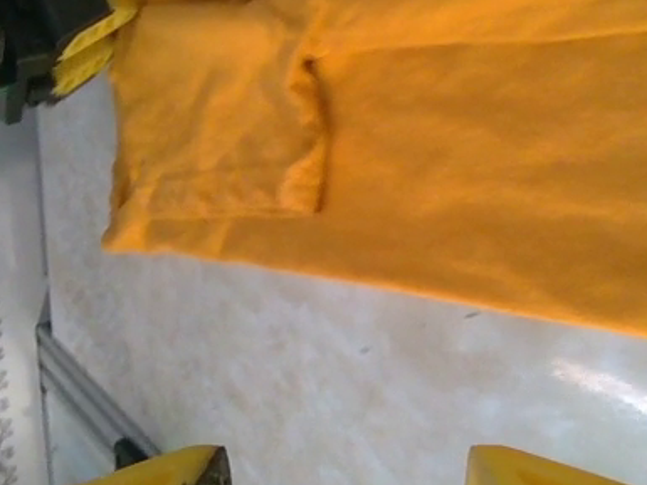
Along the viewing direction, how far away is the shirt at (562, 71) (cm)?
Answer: 20.3 centimeters
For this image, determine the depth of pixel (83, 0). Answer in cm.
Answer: 35.2 centimeters
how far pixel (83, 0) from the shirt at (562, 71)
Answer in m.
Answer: 0.263 meters
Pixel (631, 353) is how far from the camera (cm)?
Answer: 20.3 centimeters
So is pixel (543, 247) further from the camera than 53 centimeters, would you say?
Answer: Nope
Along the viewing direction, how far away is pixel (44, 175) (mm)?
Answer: 616 millimeters
